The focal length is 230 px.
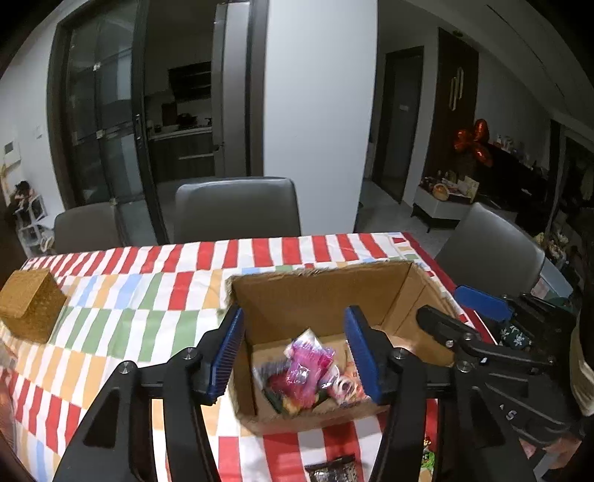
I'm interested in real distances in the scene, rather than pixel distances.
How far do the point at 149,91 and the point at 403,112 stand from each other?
3.655 meters

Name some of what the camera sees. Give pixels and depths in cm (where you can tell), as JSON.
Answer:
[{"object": "woven brown box", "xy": [29, 303]}, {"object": "dark snack packet", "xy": [330, 469]}, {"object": "open cardboard box", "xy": [319, 292], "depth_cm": 27.0}]

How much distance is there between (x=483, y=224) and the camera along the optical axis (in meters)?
0.593

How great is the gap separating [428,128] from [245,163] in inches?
78.77

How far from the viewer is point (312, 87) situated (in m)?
0.966

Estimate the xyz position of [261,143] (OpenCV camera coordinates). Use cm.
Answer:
(-17.7, -58.9, 112.8)

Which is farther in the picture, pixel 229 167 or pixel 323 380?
pixel 229 167

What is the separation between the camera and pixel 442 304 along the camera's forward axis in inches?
8.71

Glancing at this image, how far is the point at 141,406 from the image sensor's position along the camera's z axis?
0.052 m

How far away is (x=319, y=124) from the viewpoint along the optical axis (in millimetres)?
1099

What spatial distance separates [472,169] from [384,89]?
5.638ft

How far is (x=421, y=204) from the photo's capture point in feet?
7.112

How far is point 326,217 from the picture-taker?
147.0 centimetres

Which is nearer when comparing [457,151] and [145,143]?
[145,143]

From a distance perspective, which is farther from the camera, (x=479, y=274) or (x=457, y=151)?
(x=457, y=151)

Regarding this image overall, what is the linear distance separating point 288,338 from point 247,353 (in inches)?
2.53

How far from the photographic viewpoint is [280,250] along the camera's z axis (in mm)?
542

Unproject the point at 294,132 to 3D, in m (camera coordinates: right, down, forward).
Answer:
(0.004, -0.646, 1.113)
